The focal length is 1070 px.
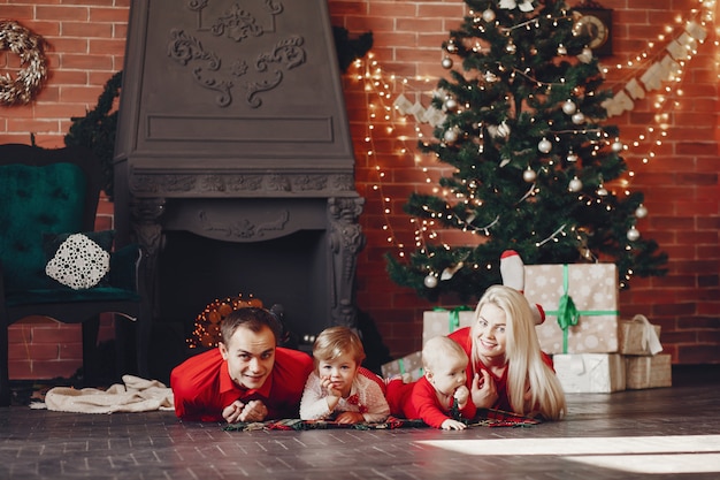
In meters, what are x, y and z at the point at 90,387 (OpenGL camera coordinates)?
(-1.32, -0.72, -5.23)

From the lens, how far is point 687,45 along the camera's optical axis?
6.59m

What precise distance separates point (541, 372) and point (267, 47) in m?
2.67

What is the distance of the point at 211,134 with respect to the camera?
5523 mm

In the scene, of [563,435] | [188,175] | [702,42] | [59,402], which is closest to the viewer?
[563,435]

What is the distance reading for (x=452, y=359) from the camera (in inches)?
146

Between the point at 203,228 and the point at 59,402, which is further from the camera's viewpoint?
the point at 203,228

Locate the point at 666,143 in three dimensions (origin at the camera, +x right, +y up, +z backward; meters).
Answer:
(1.92, 0.60, -6.68)

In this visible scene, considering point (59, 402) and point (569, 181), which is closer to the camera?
point (59, 402)

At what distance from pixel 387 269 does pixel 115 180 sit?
1.52 meters

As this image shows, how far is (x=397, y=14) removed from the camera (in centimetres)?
637

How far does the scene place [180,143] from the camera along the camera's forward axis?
5473 millimetres

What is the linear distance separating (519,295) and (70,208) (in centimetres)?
254

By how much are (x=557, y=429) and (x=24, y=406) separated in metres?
2.29

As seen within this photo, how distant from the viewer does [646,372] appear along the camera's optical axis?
545 centimetres

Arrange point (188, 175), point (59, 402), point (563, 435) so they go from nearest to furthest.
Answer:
1. point (563, 435)
2. point (59, 402)
3. point (188, 175)

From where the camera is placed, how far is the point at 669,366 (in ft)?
18.2

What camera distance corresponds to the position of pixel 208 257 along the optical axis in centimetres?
597

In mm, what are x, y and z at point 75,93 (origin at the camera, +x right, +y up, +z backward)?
(-1583, 812, -5941)

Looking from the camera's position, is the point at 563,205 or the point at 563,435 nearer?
the point at 563,435

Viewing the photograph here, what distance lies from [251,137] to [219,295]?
3.11 feet

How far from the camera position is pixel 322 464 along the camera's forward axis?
289 centimetres

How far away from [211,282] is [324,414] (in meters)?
2.36
